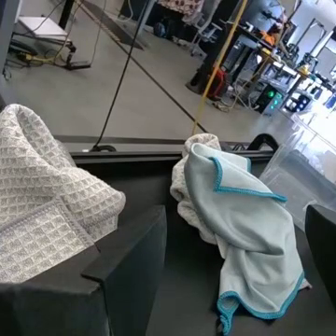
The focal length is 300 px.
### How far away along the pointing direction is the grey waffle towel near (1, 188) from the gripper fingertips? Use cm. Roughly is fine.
approx. 11 centimeters

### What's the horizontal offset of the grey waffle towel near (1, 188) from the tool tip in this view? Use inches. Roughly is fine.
6 inches left

